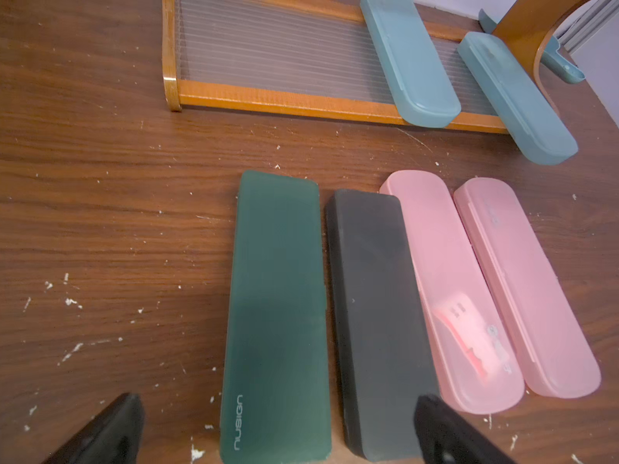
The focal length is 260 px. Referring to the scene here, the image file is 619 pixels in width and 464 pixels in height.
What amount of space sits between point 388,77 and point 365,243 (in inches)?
8.30

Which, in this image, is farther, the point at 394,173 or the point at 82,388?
the point at 394,173

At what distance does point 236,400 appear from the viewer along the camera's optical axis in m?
0.149

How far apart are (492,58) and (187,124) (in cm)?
42.7

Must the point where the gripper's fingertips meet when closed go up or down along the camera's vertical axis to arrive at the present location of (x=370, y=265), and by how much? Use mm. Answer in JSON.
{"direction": "up", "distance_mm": 30}

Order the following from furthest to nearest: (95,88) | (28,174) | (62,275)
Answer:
(95,88), (28,174), (62,275)

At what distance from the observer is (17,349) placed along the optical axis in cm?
14.3

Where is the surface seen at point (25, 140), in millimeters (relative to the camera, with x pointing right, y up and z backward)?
(-233, 71, -198)

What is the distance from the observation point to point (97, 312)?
16.5 centimetres

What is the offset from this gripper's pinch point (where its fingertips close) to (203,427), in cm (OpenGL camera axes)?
(-6.2, -6.4, -6.8)

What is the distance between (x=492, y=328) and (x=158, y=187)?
316mm

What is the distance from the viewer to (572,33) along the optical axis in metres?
0.665

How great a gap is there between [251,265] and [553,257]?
0.371 meters

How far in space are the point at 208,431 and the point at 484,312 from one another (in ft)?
0.810

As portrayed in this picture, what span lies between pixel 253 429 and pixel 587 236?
47.6 cm

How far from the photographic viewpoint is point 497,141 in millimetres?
408

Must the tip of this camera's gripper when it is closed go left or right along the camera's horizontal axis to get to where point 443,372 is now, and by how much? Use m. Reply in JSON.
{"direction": "right", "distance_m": 0.116}

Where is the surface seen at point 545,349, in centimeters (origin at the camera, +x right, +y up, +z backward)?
(21.6, -10.2, -25.3)

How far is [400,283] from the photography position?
0.729 ft

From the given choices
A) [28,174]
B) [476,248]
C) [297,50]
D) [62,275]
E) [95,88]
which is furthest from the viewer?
[297,50]

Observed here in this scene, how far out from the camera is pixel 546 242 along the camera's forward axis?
350mm

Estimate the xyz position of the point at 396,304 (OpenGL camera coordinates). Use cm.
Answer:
(6.8, -5.5, -21.2)

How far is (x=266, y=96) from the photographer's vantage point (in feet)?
0.873

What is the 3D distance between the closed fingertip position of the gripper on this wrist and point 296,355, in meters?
0.083

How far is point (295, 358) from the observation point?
17.0 centimetres

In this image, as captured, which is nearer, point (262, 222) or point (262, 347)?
point (262, 347)

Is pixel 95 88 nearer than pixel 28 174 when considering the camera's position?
No
